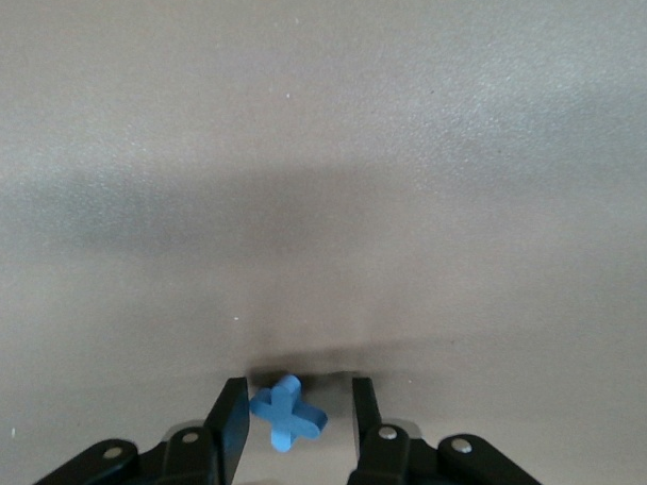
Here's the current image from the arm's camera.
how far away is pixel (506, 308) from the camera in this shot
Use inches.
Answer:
I'd estimate 6.0 in.
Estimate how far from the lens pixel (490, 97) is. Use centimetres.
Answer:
About 13.8 cm.
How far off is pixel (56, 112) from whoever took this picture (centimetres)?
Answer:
It's 14.5 cm away.
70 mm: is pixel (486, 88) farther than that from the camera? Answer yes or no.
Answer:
yes
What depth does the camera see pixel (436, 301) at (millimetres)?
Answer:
The camera is 152 mm from pixel (436, 301).
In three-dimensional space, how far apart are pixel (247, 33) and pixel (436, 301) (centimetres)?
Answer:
Approximately 11.5 cm.
